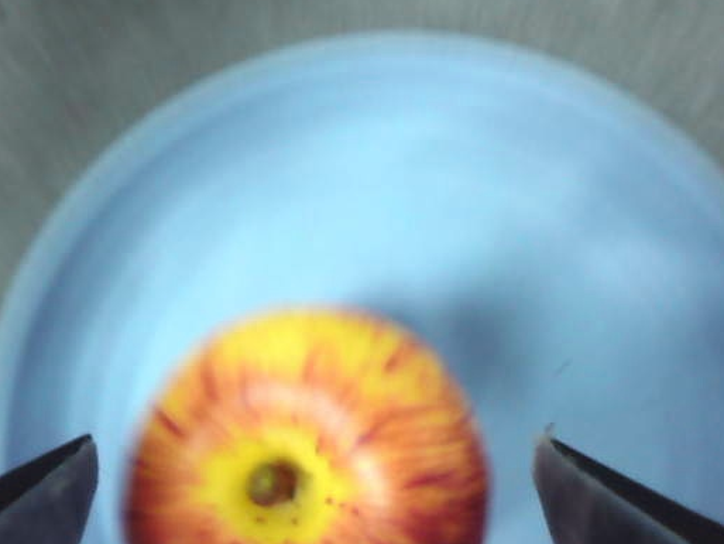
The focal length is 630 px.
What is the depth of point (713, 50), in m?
0.183
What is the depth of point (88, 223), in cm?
17.4
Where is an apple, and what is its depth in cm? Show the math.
Location: (304, 500)
Opposite edges: (127, 490), (487, 490)
Size in the image = 487 - 127 = 360 px
Actual size ≈ 6.5 cm
Depth = focal length * actual size / size in the image = 630 * 6.5 / 360 = 11.4 cm
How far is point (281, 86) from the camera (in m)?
0.168
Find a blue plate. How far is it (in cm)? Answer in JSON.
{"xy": [481, 192], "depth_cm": 18.0}
